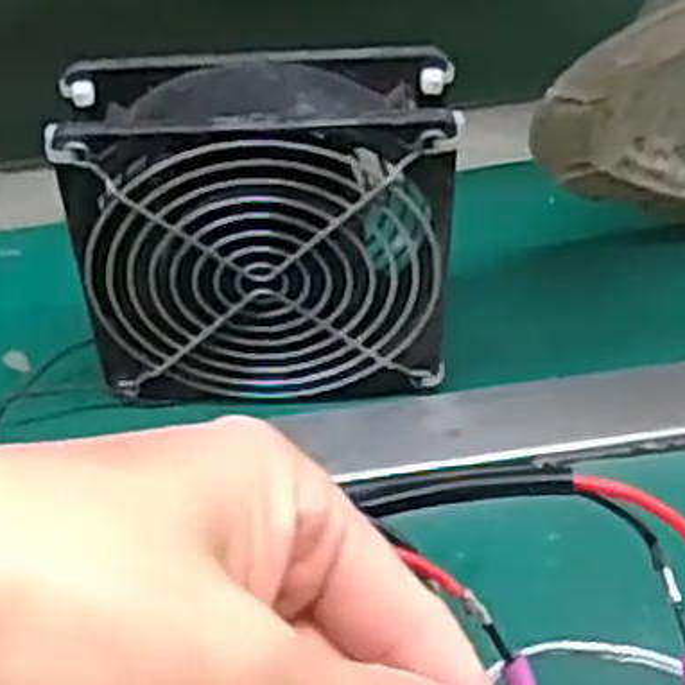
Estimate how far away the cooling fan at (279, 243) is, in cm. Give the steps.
Edge pixels: (43, 151), (456, 151)
Physical size ~ 13.8 cm
Size in the image = 456 - 43 = 413 px
Focal length ~ 1160 px
Depth = focal length * physical size / size in the image = 1160 * 13.8 / 413 = 38.8 cm
